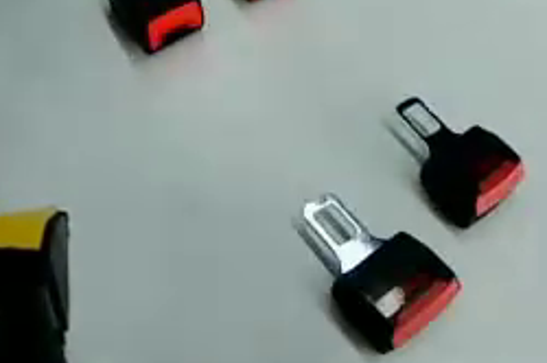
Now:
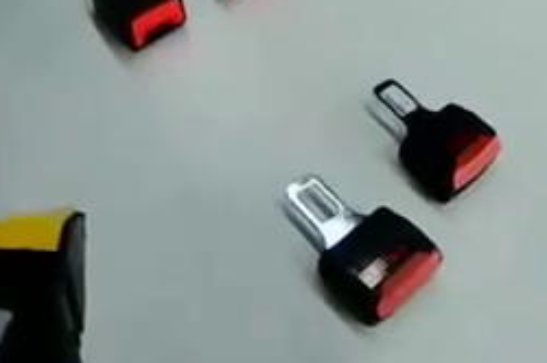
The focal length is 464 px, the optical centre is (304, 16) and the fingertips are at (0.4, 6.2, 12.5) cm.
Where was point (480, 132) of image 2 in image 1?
[505, 157]
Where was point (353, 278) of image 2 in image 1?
[368, 306]
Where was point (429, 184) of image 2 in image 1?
[450, 209]
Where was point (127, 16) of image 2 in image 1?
[144, 17]
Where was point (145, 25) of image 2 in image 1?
[161, 27]
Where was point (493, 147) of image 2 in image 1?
[517, 173]
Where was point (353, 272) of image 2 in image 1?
[369, 299]
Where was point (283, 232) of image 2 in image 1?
[297, 253]
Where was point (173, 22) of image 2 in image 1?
[191, 26]
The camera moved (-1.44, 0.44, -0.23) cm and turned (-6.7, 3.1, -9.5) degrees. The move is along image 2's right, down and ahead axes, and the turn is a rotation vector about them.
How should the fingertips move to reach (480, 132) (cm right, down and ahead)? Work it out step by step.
Same point in image 1: (505, 157)
Lens distortion: too large to triangulate
Depth by eye: about 25.4 cm
Right of the camera: about 10.4 cm
Down from the camera: about 6.9 cm
From the fingertips = (right, down, depth) - fingertips = (10.4, 6.9, 25.4) - (0.4, 6.2, 12.5) = (10.0, 0.7, 12.9) cm
If I closed now, would that point be between the fingertips? no
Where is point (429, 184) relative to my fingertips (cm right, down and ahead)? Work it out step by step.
Same point in image 1: (450, 209)
Lens distortion: too large to triangulate
Depth by eye: about 25.0 cm
Right of the camera: about 7.3 cm
Down from the camera: about 9.8 cm
From the fingertips = (right, down, depth) - fingertips = (7.3, 9.8, 25.0) - (0.4, 6.2, 12.5) = (6.9, 3.6, 12.5) cm
If I closed now, would that point be between the fingertips? no
